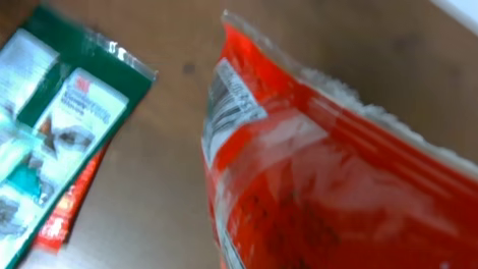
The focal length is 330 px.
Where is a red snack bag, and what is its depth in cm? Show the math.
Pixel: (51, 238)
Edge pixels: (44, 249), (102, 159)
Size in pixels = √((102 - 44)² + (249 - 159)²) = 107 px
Physical size ≈ 10.9 cm
Depth = focal length × physical size / size in pixels = 330 × 10.9 / 107 = 33.6 cm
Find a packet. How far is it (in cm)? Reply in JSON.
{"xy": [63, 81], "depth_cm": 33.8}
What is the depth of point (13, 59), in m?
0.331
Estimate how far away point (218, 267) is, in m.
0.385
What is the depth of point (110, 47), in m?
0.361
